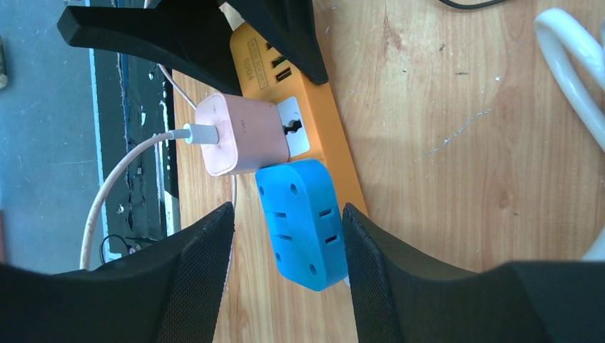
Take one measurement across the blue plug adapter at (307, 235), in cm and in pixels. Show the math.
Real size: about 6.5 cm
Edges: (289, 162), (321, 290)
Size in the image = sqrt((321 - 289)^2 + (290 - 162)^2) = 132 px
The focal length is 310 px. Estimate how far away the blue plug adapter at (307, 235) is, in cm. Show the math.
Distance = focal length * real size / size in the image = 310 * 6.5 / 132 = 15.3 cm
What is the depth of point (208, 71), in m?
0.19
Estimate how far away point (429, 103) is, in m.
0.18
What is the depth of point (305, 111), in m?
0.18
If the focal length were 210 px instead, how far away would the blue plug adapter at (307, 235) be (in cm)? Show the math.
Distance = focal length * real size / size in the image = 210 * 6.5 / 132 = 10.3 cm
